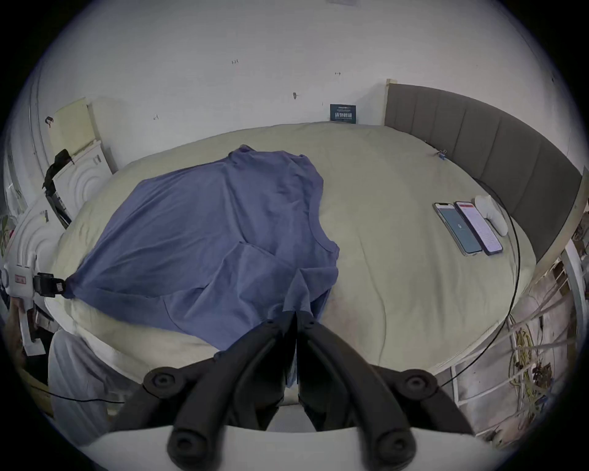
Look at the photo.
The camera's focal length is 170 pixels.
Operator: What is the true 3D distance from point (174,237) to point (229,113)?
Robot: 99.5 cm
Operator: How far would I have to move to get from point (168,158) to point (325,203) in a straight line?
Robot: 88.0 cm
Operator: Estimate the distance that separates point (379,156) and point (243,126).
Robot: 89.6 cm
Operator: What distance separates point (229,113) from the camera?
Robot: 87.7 cm
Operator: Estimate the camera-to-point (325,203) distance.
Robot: 32.1 cm
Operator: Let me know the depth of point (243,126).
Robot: 94.9 cm
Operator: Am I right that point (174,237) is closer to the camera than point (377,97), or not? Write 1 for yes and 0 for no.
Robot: 1
